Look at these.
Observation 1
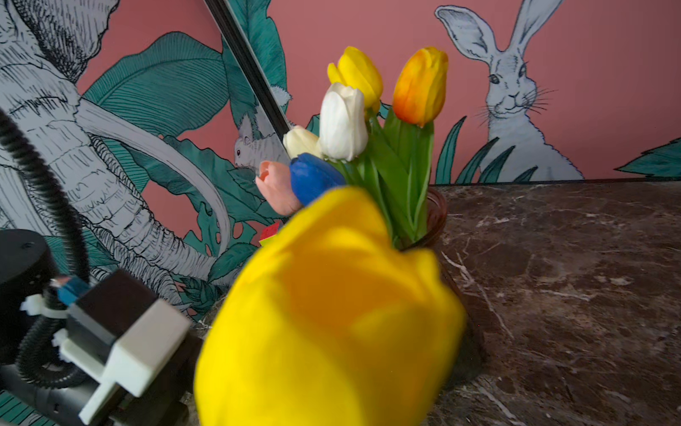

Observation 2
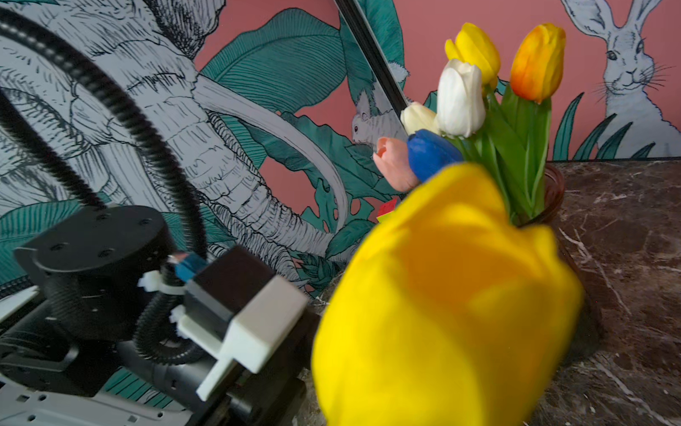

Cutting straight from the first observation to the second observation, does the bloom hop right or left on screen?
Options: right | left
right
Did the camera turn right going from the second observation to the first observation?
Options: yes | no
yes
